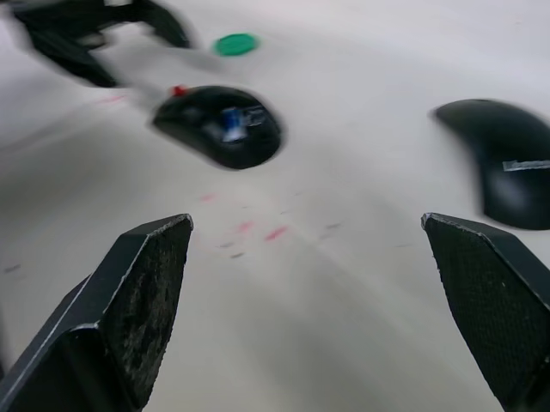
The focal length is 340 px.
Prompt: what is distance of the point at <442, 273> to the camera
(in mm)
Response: Its depth is about 92 mm.

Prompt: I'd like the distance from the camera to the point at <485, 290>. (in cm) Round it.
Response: Maybe 7 cm.

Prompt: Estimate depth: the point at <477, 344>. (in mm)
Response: Depth: 75 mm.

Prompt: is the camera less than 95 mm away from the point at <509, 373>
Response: Yes.

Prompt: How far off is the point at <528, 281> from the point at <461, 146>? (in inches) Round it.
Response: approx 7 in

